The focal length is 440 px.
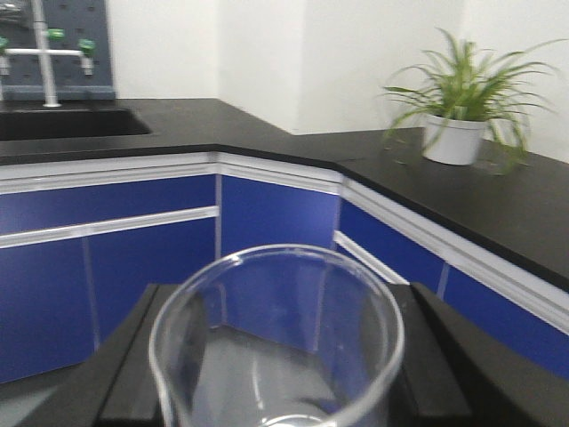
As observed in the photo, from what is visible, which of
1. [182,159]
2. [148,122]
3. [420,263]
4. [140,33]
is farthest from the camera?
[140,33]

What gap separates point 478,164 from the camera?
1.280 meters

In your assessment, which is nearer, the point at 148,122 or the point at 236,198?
the point at 236,198

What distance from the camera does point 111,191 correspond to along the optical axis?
48.68 inches

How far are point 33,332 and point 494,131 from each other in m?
1.462

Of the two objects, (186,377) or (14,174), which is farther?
(14,174)

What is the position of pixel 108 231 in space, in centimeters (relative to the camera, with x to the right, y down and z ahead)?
(-50.6, 9.4, 127.2)

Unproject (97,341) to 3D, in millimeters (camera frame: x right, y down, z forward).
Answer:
(-579, 439, 1369)

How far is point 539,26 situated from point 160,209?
52.18 inches

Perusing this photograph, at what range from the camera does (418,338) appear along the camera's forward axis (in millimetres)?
92

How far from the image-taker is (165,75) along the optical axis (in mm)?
1930

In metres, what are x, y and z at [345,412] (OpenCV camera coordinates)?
(0.010, 0.036, 0.075)

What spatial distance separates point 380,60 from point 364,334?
5.123 feet

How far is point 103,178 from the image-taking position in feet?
3.985

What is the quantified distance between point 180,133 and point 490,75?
110.0 cm

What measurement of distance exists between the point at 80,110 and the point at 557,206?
4.993 feet

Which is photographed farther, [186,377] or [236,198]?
[236,198]

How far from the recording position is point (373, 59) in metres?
1.528

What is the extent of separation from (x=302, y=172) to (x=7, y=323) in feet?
3.025

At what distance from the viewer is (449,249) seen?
929 millimetres

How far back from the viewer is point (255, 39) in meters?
1.645

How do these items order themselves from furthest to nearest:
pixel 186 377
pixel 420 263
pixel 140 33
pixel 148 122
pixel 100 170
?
pixel 140 33
pixel 148 122
pixel 100 170
pixel 420 263
pixel 186 377

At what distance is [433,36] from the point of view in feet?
5.310
